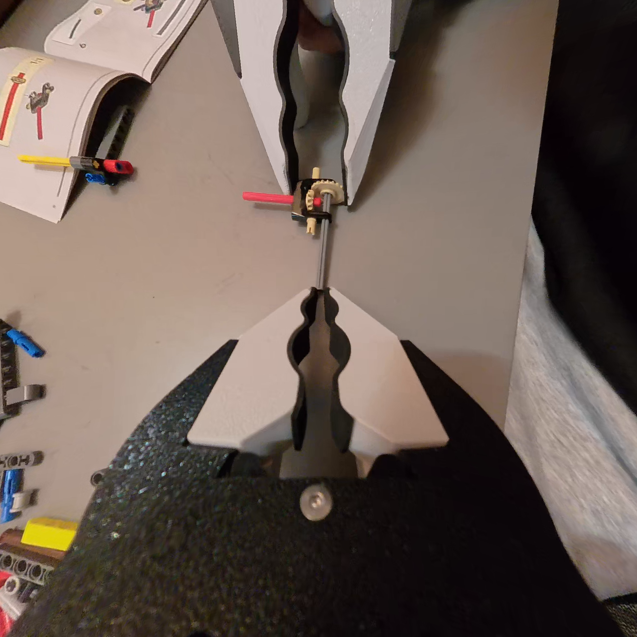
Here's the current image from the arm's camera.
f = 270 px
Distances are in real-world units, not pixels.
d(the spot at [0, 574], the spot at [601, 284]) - 343 millimeters
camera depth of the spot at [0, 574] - 126 millimeters
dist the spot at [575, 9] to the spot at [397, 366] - 331 millimeters
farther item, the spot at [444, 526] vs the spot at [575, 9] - the spot at [575, 9]
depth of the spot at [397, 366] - 86 millimeters
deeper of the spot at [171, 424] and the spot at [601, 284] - the spot at [601, 284]
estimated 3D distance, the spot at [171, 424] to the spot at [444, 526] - 64 millimeters
